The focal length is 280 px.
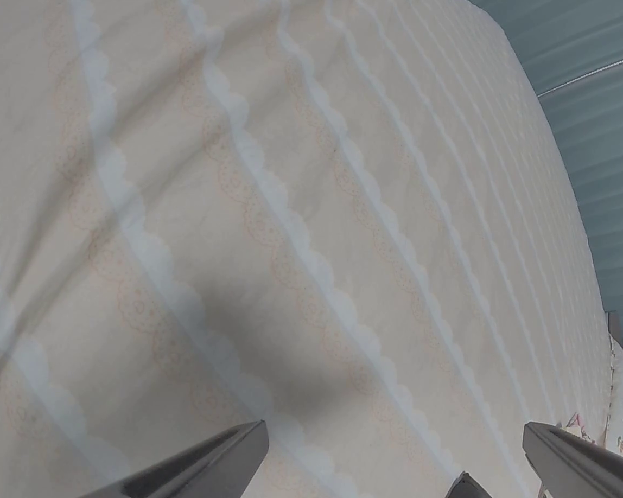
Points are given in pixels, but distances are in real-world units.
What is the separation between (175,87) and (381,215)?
0.16 meters

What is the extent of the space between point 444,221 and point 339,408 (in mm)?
196

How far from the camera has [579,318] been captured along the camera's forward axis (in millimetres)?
507

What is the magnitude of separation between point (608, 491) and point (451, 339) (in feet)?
0.70

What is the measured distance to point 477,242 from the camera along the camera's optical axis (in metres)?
0.28

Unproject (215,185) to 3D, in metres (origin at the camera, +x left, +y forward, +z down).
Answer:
(0.054, 0.159, -0.035)

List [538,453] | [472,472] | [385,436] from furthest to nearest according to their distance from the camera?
[472,472] > [385,436] > [538,453]

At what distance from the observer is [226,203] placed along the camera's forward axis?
161mm

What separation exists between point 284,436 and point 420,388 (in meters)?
0.12

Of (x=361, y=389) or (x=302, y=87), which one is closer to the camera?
(x=361, y=389)

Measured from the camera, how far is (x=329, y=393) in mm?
158

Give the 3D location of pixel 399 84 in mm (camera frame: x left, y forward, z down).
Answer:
(-83, 273, -178)

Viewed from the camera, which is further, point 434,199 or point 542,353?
point 542,353

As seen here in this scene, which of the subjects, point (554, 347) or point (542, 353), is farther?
point (554, 347)

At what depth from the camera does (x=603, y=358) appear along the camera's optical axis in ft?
2.15

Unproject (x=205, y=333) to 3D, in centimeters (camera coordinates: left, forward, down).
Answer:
(5.4, 13.8, 4.0)

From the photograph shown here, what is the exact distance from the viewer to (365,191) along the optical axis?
21.2cm

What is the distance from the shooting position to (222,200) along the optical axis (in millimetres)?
160

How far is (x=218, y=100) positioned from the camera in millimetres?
169

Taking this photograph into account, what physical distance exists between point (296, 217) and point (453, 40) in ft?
1.65

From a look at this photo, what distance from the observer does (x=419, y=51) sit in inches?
12.67

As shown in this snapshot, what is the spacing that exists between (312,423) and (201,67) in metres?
0.23

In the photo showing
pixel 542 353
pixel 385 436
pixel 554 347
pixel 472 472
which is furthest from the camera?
pixel 554 347
